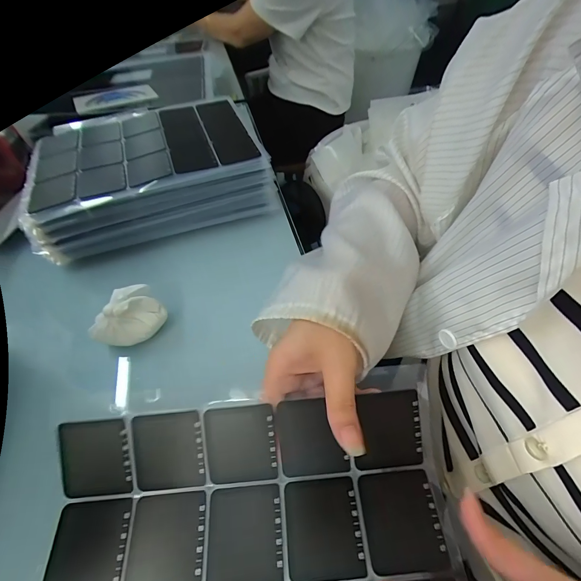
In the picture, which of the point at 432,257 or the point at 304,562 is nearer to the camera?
the point at 304,562

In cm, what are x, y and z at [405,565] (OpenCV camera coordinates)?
(7.3, 17.5, 20.5)

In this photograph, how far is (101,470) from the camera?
23.3 centimetres

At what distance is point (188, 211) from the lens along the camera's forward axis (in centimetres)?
38.5

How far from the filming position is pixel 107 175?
0.384 m

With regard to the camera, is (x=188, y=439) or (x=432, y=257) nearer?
(x=188, y=439)

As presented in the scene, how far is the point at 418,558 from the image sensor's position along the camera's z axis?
20.7cm

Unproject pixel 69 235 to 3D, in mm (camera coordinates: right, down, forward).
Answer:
(-249, -62, 363)

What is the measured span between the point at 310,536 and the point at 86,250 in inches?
14.50

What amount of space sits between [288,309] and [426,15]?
173.2 centimetres

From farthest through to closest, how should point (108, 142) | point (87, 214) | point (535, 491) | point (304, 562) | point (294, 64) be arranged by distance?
point (294, 64), point (108, 142), point (87, 214), point (535, 491), point (304, 562)

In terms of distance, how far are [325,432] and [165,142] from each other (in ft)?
1.305

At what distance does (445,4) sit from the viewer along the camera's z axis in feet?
5.700

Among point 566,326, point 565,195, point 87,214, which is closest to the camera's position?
point 565,195

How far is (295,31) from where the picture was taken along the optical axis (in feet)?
2.630

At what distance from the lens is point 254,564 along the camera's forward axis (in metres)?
0.210

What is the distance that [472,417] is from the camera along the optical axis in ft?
0.935

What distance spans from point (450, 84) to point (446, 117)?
24 millimetres

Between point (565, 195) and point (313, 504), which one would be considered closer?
point (565, 195)

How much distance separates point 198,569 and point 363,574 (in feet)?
0.349

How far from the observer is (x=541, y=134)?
0.193m

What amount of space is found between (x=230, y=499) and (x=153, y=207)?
0.303 meters

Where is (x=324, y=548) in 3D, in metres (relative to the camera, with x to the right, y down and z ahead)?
(0.022, 0.170, 0.212)
